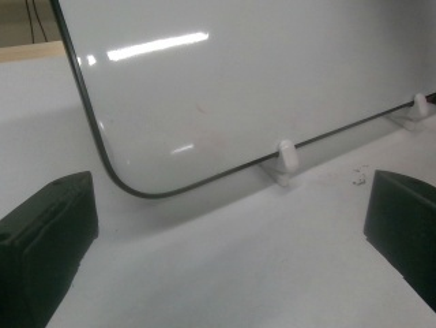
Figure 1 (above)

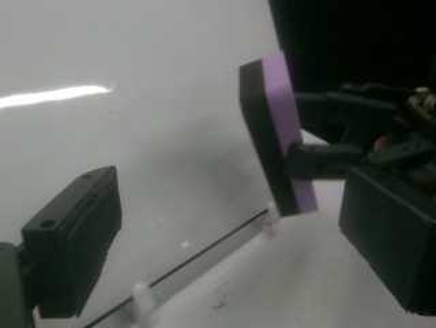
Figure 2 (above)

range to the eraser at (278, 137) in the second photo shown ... 16.7 cm
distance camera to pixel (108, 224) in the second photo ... 8.5 cm
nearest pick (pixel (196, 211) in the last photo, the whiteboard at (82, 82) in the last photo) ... the whiteboard at (82, 82) in the last photo
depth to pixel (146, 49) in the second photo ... 23.3 cm
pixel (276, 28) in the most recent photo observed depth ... 38.7 cm
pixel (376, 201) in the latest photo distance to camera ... 8.1 cm
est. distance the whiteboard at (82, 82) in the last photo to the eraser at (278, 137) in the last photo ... 13.3 cm
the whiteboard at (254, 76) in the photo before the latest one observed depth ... 20.2 cm
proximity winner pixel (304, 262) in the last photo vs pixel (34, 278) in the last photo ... pixel (34, 278) in the last photo
